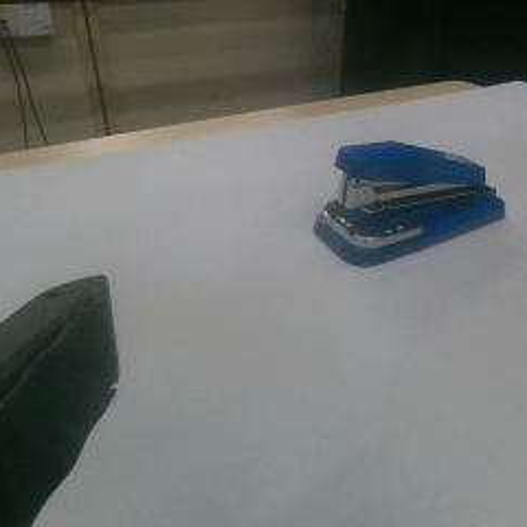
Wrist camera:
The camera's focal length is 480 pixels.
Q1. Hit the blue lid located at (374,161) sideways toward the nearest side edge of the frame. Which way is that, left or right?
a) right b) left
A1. a

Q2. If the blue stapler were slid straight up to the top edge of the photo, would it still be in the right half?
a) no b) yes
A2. b

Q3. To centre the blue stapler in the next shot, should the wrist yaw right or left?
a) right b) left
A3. a

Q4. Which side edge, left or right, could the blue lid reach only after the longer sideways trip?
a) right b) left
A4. b

